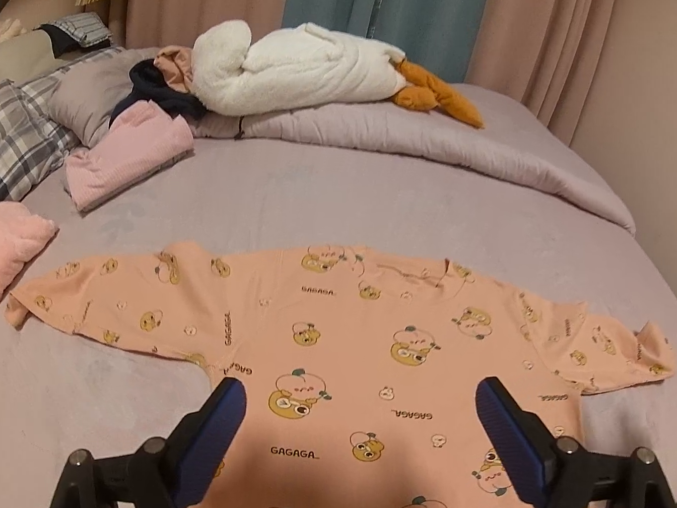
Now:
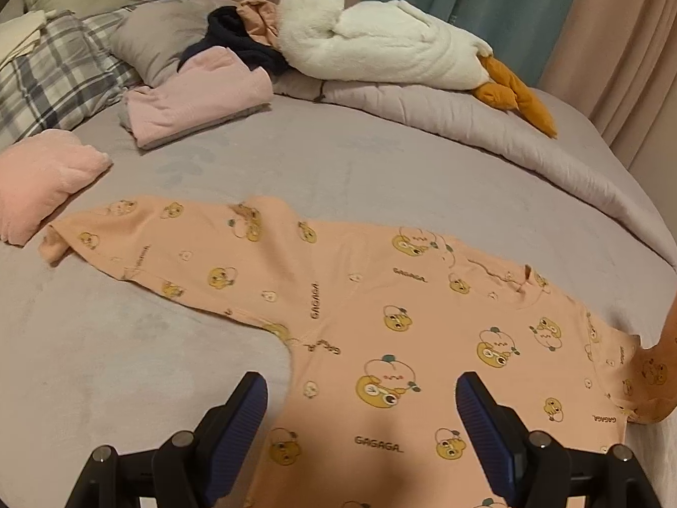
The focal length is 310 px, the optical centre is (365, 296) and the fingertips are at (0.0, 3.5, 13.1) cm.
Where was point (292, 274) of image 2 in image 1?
[207, 308]
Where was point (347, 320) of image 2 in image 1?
[258, 342]
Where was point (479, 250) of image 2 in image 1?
[391, 254]
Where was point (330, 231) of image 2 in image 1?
[242, 263]
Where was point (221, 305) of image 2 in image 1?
[150, 344]
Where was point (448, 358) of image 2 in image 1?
[361, 364]
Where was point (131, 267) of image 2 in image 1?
[79, 322]
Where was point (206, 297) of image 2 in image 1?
[139, 339]
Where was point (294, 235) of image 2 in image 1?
[208, 272]
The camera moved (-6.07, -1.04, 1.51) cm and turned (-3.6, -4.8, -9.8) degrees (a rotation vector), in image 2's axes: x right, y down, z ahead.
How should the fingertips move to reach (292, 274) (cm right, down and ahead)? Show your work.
Same point in image 1: (207, 308)
Lens distortion: too large to triangulate
Depth ≈ 25.4 cm
Right of the camera = (x − centre x) × depth / focal length = (292 − 365) × 25.4 / 310 = -6.0 cm
Down from the camera = (y − centre y) × depth / focal length = (274 − 296) × 25.4 / 310 = -1.8 cm
From the fingertips = (right, down, depth) − fingertips = (-6.0, -1.8, 25.4) − (0.0, 3.5, 13.1) = (-6.0, -5.3, 12.3) cm
Is that point where the fingertips would close? no
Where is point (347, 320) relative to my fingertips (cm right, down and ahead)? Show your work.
Same point in image 1: (258, 342)
Lens distortion: too large to triangulate
Depth ≈ 24.8 cm
Right of the camera = (x − centre x) × depth / focal length = (347 − 365) × 24.8 / 310 = -1.4 cm
Down from the camera = (y − centre y) × depth / focal length = (320 − 296) × 24.8 / 310 = 1.9 cm
From the fingertips = (right, down, depth) − fingertips = (-1.4, 1.9, 24.8) − (0.0, 3.5, 13.1) = (-1.4, -1.6, 11.7) cm
Is that point where the fingertips would close? no
